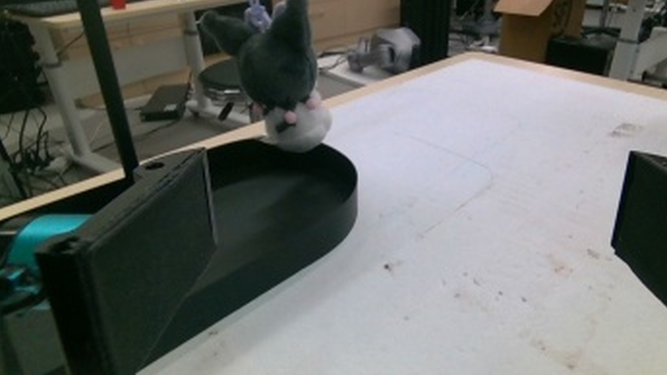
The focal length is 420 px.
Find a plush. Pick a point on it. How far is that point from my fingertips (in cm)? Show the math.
Where the fingertips would meet: at (407, 170), depth ≈ 11.4 cm
Plush: at (269, 45), depth ≈ 31.6 cm
Forward = object depth − fingertip depth = 31.6 − 11.4 = 20.2 cm
Right of the fingertips ≈ -8.6 cm
Down from the fingertips ≈ -8.1 cm
Distance = √(forward² + right² + down²) = √(20.2² + (-8.6)² + (-8.1)²) = 23.4 cm
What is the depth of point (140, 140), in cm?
190.3
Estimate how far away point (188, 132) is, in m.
1.981
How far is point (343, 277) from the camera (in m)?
0.280
